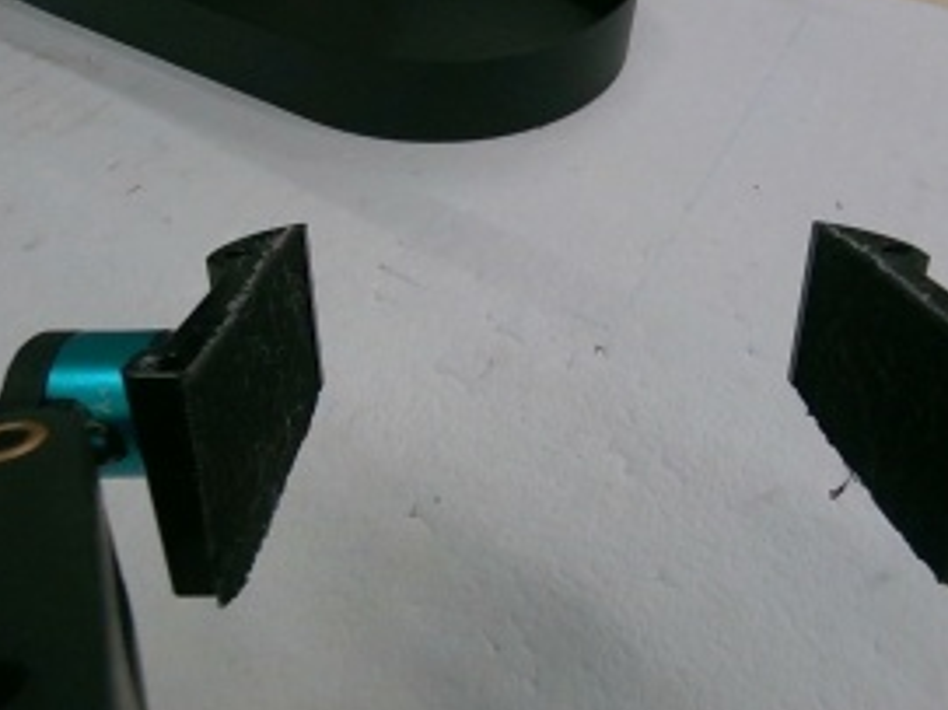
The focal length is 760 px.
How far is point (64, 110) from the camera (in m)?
0.257
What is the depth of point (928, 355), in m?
0.083
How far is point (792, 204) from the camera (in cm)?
23.7
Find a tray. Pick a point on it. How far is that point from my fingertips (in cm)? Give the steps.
Where the fingertips would meet: at (556, 361), depth ≈ 11.2 cm
Tray: at (334, 5), depth ≈ 31.2 cm
Forward = object depth - fingertip depth = 31.2 - 11.2 = 20.0 cm
Right of the fingertips ≈ -7.5 cm
Down from the fingertips ≈ -13.5 cm
Straight-line distance = √(forward² + right² + down²) = √(20.0² + (-7.5)² + (-13.5)²) = 25.3 cm
